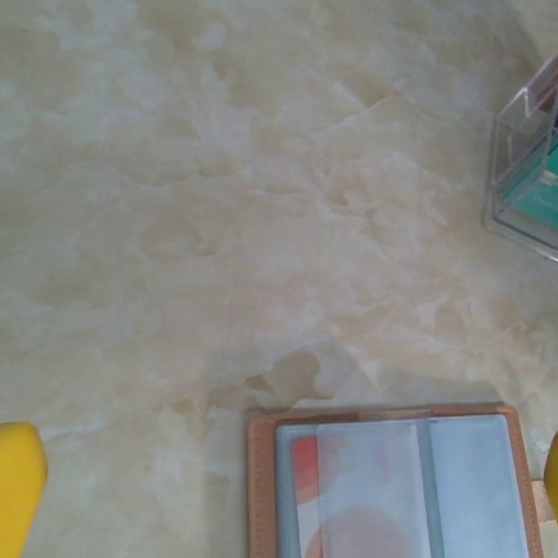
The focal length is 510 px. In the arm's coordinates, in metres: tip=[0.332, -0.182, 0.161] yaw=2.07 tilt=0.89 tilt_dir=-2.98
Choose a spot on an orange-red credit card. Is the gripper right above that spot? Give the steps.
Orange-red credit card: pixel (302, 489)
Going straight down, the gripper lands at: (166, 457)
Error right in the picture ≈ 0.059 m
Error up in the picture ≈ -0.013 m
Picture right, in the arm's axes = (cos(yaw), sin(yaw)) = (cos(2.07), sin(2.07)) = (-0.479, 0.878)
Picture up, in the arm's axes = (-sin(yaw), cos(yaw)) = (-0.878, -0.479)
Move = error right × picture right + error up × picture up = 0.059 × (-0.479, 0.878) + (-0.013) × (-0.878, -0.479) = (-0.017, 0.058) m
Goal = tip + move = (0.332, -0.182) + (-0.017, 0.058) = (0.315, -0.124) m
Length of the move = √((-0.017)² + 0.058²) = 0.060 m
Lined up (within 0.02 m)? 0.060 ≥ 0.02, so no
